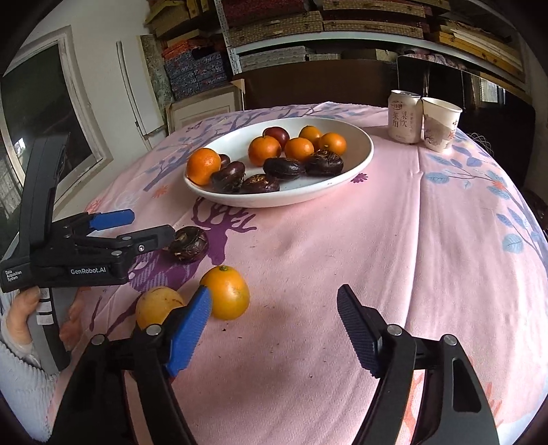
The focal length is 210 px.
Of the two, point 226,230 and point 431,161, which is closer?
point 226,230

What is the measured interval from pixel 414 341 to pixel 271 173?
20.4 centimetres

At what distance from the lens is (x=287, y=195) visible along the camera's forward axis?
6.97 inches

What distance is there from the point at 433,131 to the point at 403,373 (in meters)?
0.354

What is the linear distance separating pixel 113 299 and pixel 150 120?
4.998ft

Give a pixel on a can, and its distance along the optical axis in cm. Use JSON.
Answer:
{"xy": [404, 116], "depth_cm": 25.7}

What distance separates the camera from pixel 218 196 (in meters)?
0.192

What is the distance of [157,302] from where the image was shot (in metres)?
0.127

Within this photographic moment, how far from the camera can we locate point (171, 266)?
7.54 inches

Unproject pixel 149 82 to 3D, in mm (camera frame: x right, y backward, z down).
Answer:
(-909, -1018, -1085)

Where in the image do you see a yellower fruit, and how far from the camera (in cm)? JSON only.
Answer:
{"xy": [156, 306], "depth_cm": 12.5}

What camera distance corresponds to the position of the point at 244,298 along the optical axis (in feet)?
0.449

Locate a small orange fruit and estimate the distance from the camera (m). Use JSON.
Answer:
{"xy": [227, 292], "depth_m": 0.130}

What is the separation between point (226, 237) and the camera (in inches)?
8.12

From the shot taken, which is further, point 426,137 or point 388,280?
point 426,137

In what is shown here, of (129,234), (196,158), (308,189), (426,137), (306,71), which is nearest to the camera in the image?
(129,234)

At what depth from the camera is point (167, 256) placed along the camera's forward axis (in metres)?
0.202

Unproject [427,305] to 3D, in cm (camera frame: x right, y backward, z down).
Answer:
(10.9, -11.6, 5.1)

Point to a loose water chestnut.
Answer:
(188, 244)

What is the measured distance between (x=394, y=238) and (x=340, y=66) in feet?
3.545

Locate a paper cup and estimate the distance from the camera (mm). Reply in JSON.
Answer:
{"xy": [439, 123], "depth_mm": 218}

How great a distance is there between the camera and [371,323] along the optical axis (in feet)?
0.245

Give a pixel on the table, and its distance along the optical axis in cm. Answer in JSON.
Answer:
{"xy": [342, 259], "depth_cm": 16.3}
